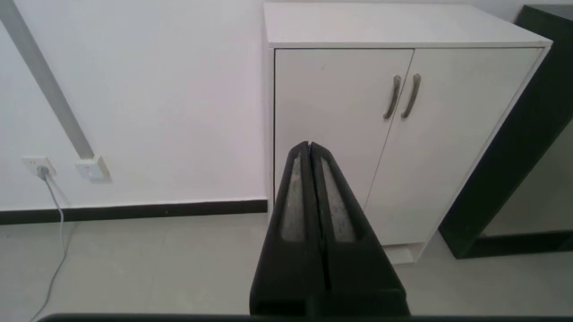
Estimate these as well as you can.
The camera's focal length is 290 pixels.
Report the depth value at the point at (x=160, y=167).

It's roughly 112.8 cm from the lens.

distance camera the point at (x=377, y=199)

88.7 cm.

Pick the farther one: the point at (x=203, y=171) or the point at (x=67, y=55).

The point at (x=203, y=171) is the more distant one.

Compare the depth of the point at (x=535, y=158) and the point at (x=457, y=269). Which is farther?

The point at (x=457, y=269), by depth.

